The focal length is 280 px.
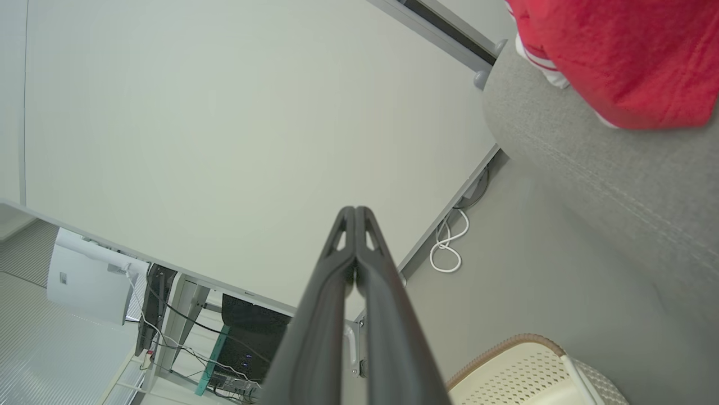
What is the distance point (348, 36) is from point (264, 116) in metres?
0.28

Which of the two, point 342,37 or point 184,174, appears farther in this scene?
point 184,174

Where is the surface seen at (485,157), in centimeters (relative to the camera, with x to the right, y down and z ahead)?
(36.2, -12.1, 77.3)

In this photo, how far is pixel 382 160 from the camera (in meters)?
0.77

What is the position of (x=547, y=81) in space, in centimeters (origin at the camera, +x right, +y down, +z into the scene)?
(19.3, -12.1, 27.1)

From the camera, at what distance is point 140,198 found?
797mm

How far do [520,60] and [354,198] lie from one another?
55.7 centimetres

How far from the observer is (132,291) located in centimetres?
119.1

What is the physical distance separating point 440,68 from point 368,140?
0.24m

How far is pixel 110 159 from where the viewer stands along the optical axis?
0.73 m

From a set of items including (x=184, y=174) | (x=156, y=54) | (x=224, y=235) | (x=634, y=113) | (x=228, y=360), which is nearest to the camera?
(x=634, y=113)

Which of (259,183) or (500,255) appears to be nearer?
(500,255)

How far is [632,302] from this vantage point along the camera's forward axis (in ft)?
1.34

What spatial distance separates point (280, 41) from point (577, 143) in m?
0.61

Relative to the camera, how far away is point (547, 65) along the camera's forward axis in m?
0.22

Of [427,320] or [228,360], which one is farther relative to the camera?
[228,360]

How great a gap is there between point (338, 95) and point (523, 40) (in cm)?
50.1

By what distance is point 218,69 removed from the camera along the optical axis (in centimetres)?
63.7

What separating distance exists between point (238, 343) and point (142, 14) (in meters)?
1.83

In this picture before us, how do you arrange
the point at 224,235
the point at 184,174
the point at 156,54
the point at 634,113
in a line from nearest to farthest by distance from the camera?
the point at 634,113 < the point at 156,54 < the point at 184,174 < the point at 224,235

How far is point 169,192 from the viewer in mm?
791

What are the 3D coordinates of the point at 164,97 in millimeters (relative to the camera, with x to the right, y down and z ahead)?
(-472, -254, 661)

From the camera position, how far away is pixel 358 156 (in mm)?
757
